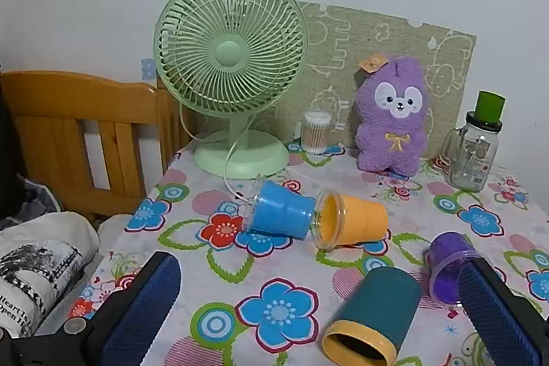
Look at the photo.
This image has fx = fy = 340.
**Question:** To pan the camera from the purple cup at (451,249) toward the green fan, which way should it not turn, right or left?
A) left
B) right
**Answer:** B

**Question:** If the photo were rotated 90 degrees clockwise, which would be further right: the green lid or the orange cup at (345,220)?
A) the orange cup
B) the green lid
**Answer:** B

**Question:** Keeping the orange cup at (345,220) visible while masking the green lid, from which side of the image should a card slide in: left or right?
A) right
B) left
**Answer:** A

**Question:** Sliding the purple plush toy straight sideways out of the frame, which way is the longer trip, left or right?
A) right
B) left
**Answer:** B

**Question:** Does the blue cup at (279,212) fail to be nearer the camera than the purple plush toy?
A) yes
B) no
**Answer:** B

**Question:** Which side edge of the image, left or right, would the green lid reach first if pushed sideways along the shortest route out?
A) right
B) left
**Answer:** A

